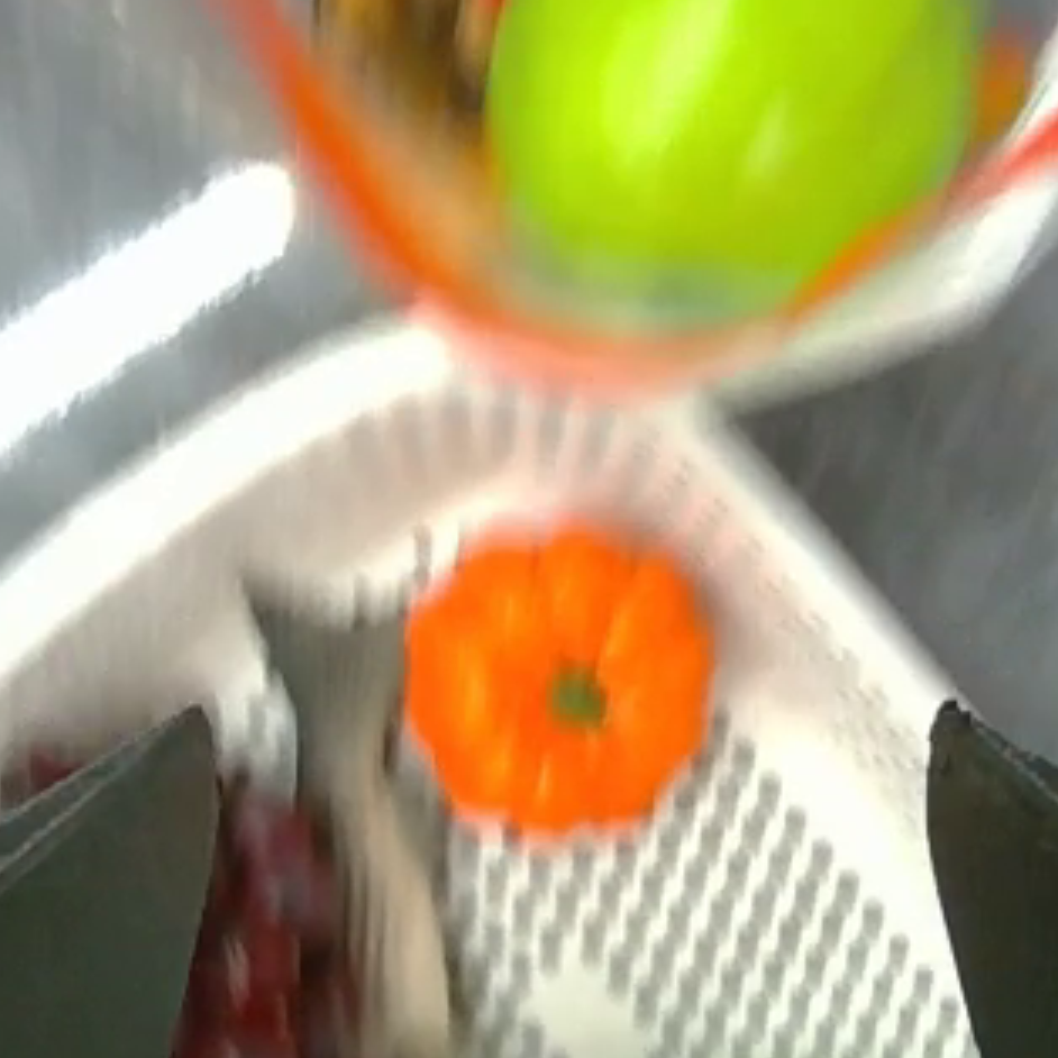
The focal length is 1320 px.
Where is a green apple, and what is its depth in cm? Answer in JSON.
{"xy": [739, 28], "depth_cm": 18.2}
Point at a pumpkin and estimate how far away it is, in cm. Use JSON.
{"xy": [561, 651], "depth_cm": 31.1}
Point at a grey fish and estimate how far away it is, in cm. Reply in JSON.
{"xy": [341, 668], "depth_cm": 35.3}
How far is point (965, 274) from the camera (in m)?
0.188
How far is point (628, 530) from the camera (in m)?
0.344
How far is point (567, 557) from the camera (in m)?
0.314
